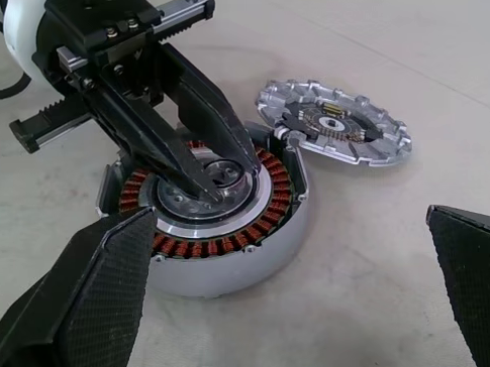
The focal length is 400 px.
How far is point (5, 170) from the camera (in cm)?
22.2
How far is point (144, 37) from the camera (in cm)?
16.2
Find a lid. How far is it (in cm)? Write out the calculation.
Pixel: (334, 123)
Edges: (259, 98), (412, 148)
Apparent size = sqrt((412 - 259)^2 + (148 - 98)^2) = 161 px
Actual size ≈ 9.2 cm
Distance from the camera = focal length * actual size / apparent size = 400 * 9.2 / 161 = 22.9 cm
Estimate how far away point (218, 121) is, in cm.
17.2
